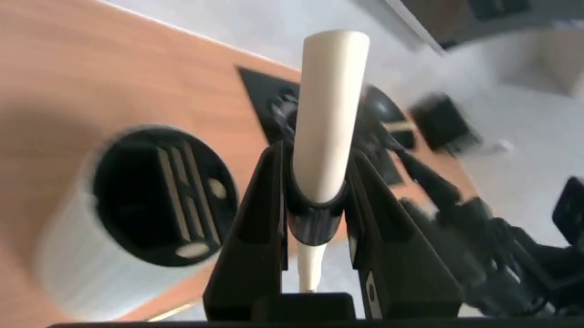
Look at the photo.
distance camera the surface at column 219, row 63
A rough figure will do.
Looks like 78 centimeters.
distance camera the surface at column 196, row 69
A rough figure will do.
Looks like 70 centimeters.
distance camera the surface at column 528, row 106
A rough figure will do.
Looks like 174 centimeters.
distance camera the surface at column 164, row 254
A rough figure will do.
Looks like 24 centimeters.
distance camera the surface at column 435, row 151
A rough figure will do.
Looks like 167 centimeters.
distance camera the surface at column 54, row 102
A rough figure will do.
Looks like 43 centimeters.
